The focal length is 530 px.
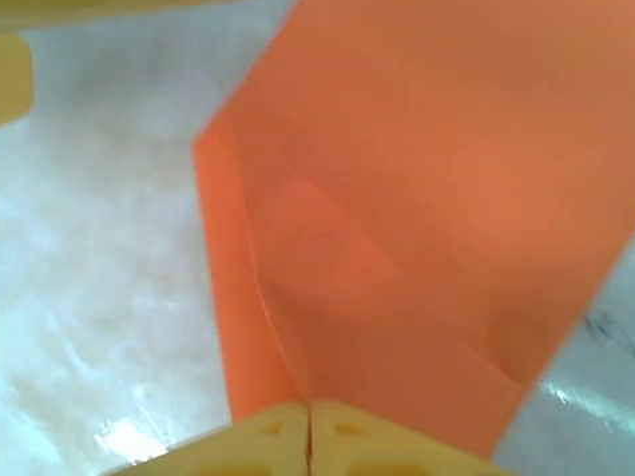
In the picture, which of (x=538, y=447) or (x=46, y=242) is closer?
(x=538, y=447)

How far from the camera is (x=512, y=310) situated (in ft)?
0.40

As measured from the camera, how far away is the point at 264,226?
13.4 cm

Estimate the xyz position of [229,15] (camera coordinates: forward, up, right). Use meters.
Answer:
(0.144, 0.062, -0.025)

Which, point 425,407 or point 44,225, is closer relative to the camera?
point 425,407

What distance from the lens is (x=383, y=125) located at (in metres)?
0.13

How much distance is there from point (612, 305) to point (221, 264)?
0.09 meters

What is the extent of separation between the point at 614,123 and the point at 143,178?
4.67 inches

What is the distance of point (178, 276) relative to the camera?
13.6 centimetres

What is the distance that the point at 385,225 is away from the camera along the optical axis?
129 millimetres

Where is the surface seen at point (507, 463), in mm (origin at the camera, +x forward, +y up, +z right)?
(119, -51, 43)

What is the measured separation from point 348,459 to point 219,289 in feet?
0.24

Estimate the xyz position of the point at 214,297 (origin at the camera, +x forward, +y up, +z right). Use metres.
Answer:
(0.134, -0.015, -0.026)

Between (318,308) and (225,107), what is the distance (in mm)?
59

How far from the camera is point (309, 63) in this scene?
0.14 meters

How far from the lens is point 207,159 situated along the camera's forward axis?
139mm

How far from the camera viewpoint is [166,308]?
0.445 ft

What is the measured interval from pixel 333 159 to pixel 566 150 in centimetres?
5.5

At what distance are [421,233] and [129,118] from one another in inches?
3.37

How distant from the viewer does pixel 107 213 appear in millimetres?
141
